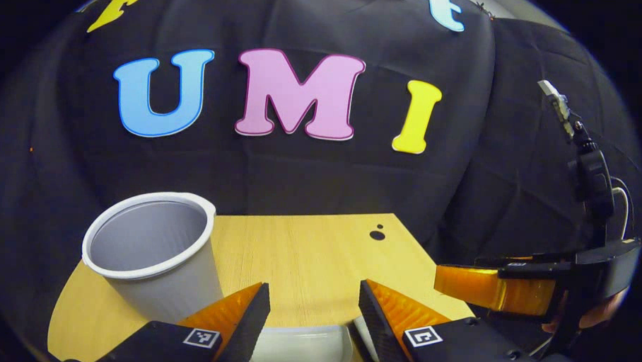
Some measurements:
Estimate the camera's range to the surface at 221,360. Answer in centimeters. Roughly 4.9 cm
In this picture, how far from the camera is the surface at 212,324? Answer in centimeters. Roughly 7.5 cm
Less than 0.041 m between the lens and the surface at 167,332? No
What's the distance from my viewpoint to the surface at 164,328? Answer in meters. Roughly 0.059 m
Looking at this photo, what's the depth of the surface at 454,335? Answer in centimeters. Roughly 5.8 cm
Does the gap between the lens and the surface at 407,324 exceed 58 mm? Yes
